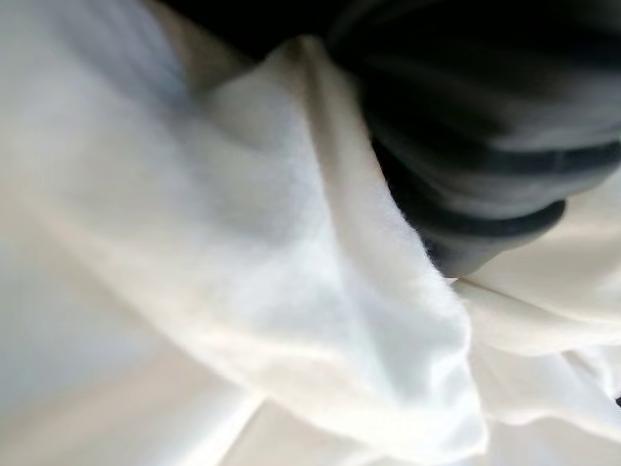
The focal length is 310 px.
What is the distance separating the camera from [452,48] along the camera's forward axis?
0.051m

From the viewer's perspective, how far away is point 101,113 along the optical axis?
0.065 metres

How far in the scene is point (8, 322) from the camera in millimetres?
67

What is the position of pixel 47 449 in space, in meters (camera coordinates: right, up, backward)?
(-0.058, -0.048, -0.065)

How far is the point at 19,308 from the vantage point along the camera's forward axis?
69mm

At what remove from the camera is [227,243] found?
0.065 m

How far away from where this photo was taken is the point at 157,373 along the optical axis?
0.248 ft

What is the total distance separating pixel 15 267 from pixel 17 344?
0.017 m

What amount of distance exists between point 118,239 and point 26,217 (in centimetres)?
2.0

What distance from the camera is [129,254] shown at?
0.068 meters

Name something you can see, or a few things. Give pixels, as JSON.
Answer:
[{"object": "fabric", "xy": [243, 284]}]

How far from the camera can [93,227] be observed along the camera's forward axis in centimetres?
6.8

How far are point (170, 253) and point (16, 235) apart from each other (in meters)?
0.035

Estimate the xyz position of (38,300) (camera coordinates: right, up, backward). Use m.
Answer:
(-0.062, -0.015, -0.070)

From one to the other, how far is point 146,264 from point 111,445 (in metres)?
0.044
